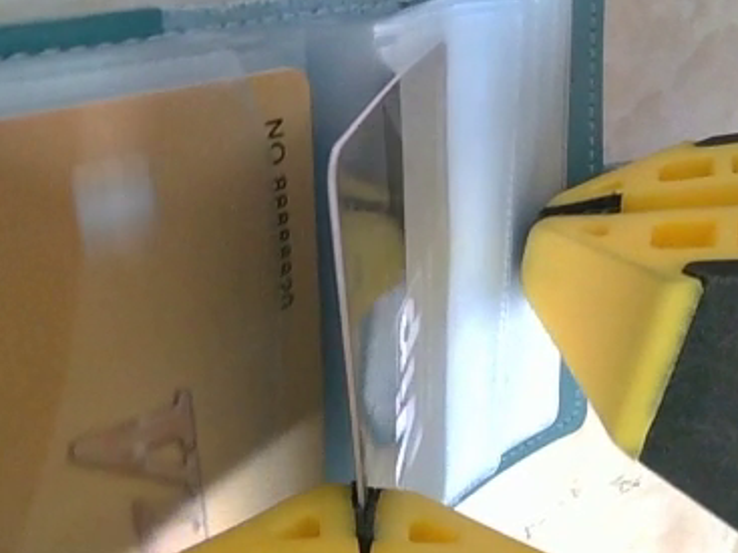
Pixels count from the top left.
Prompt: Which is more close to camera, the dark VIP card seen at (385, 278) or the orange credit card seen at (55, 360)? Reply in plain English.
Response: The nearer one is the orange credit card.

Prompt: How much distance separates the camera from the surface at (35, 332) (m)? Reply in plain English.
Response: About 0.092 m from the camera.

Prompt: Find the distance between the surface at (47, 284) and the dark VIP card seen at (385, 278). I need it in m. Reply in plain English.
Response: 0.050 m

Prompt: For this image, determine the depth of the surface at (473, 254). I need it in m. Reply in plain English.
Response: The surface at (473, 254) sits about 0.144 m away.

Prompt: Is the surface at (497, 328) nearer to the camera than the surface at (11, 505), or the other way round? Reply in plain English.
Response: That would be the surface at (11, 505).

